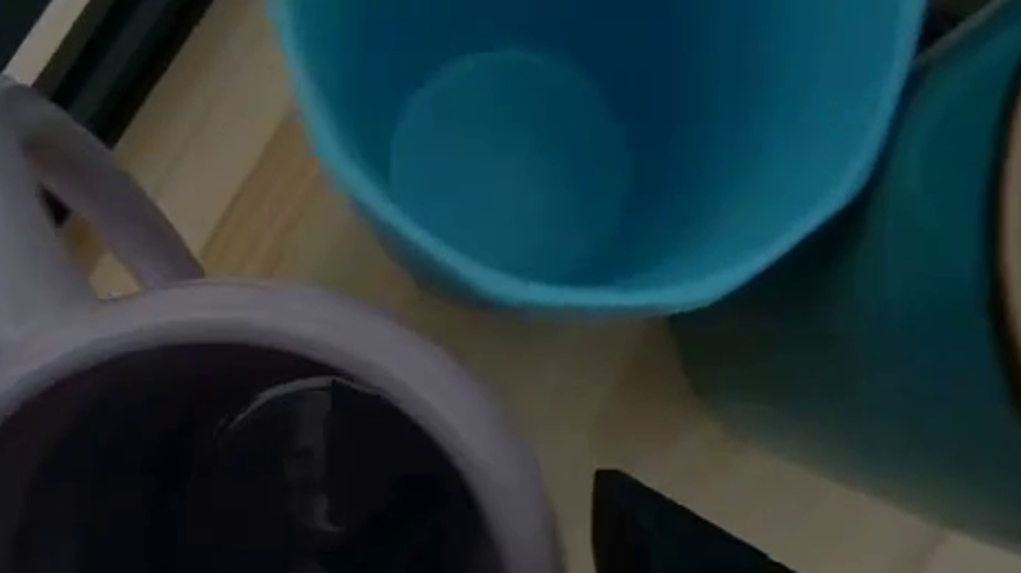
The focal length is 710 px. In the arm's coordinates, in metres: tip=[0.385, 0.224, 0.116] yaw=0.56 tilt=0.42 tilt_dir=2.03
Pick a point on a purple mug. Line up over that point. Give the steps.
Purple mug: pixel (229, 532)
Spot straight below the gripper: (529, 508)
Offset right in the image ≈ -0.056 m
Offset up in the image ≈ -0.009 m
Image right, in the arm's axes = (cos(yaw), sin(yaw)) = (cos(0.56), sin(0.56)) = (0.847, 0.531)
Image up, in the arm's axes = (-sin(yaw), cos(yaw)) = (-0.531, 0.847)
Move = offset right × image right + offset up × image up = -0.056 × (0.847, 0.531) + (-0.009) × (-0.531, 0.847) = (-0.043, -0.037) m
Target = tip + move = (0.385, 0.224) + (-0.043, -0.037) = (0.342, 0.187) m
Length of the move = √((-0.043)² + (-0.037)²) = 0.057 m
Lined up before the move (within 0.02 m)? 0.057 ≥ 0.02, so no
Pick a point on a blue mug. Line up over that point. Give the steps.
Blue mug: pixel (602, 137)
Spot straight below the gripper: (529, 508)
Offset right in the image ≈ 0.028 m
Offset up in the image ≈ 0.085 m
Image right, in the arm's axes = (cos(yaw), sin(yaw)) = (cos(0.56), sin(0.56)) = (0.847, 0.531)
Image up, in the arm's axes = (-sin(yaw), cos(yaw)) = (-0.531, 0.847)
Move = offset right × image right + offset up × image up = 0.028 × (0.847, 0.531) + 0.085 × (-0.531, 0.847) = (-0.021, 0.087) m
Target = tip + move = (0.385, 0.224) + (-0.021, 0.087) = (0.364, 0.311) m
Length of the move = √((-0.021)² + 0.087²) = 0.089 m
Lined up before the move (within 0.02 m)? 0.089 ≥ 0.02, so no
